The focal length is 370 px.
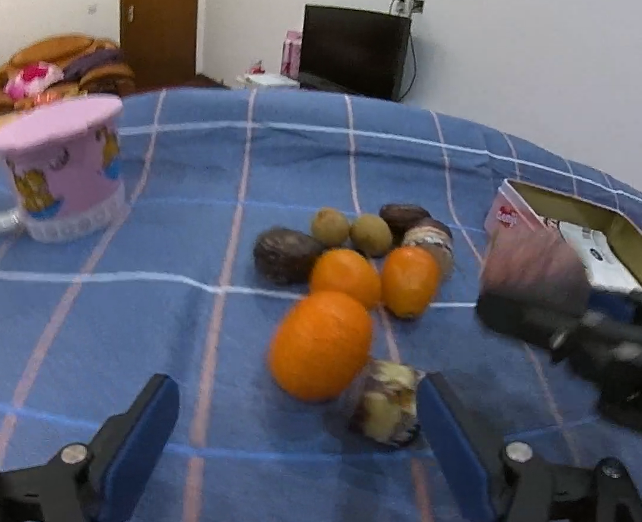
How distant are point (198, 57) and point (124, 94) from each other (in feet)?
5.076

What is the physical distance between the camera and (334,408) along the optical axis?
15.1 centimetres

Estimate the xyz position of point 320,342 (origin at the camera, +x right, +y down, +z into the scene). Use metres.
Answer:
(0.000, 0.030, 0.134)

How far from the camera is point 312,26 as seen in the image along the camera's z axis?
1.729 m

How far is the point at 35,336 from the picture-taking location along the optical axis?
14.5cm

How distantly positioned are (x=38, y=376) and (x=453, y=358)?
214 millimetres

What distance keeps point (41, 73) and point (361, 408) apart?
3.550 meters

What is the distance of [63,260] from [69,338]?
0.074 m

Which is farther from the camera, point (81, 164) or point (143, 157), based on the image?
point (143, 157)

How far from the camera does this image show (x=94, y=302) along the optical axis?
17.1 cm

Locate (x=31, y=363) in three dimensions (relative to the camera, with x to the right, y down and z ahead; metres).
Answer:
(-0.142, 0.049, 0.132)

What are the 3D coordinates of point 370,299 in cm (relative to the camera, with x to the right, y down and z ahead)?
(2.6, 1.9, 18.6)

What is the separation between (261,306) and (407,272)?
3.18 inches

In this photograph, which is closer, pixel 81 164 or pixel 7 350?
pixel 7 350

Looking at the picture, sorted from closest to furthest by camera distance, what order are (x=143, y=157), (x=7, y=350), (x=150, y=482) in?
(x=150, y=482) < (x=7, y=350) < (x=143, y=157)

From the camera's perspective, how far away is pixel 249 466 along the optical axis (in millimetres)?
124

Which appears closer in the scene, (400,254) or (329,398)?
(329,398)

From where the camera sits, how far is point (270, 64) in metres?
2.507

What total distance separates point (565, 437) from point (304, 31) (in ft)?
7.143

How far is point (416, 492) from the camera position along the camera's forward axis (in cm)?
12.3

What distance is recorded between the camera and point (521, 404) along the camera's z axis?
16.3 cm

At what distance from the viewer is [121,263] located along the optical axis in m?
0.200

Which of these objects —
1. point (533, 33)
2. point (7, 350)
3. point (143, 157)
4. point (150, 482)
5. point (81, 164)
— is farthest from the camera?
point (533, 33)
